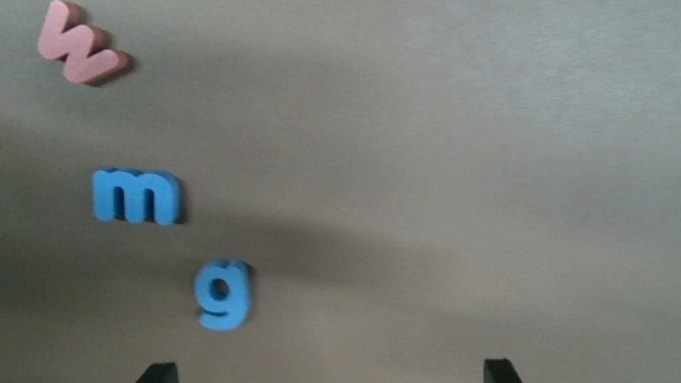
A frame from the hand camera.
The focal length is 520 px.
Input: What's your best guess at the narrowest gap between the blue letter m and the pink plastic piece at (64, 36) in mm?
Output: 38 mm
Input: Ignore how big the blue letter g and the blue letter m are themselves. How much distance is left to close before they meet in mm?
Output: 25 mm
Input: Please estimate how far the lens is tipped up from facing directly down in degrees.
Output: 14°
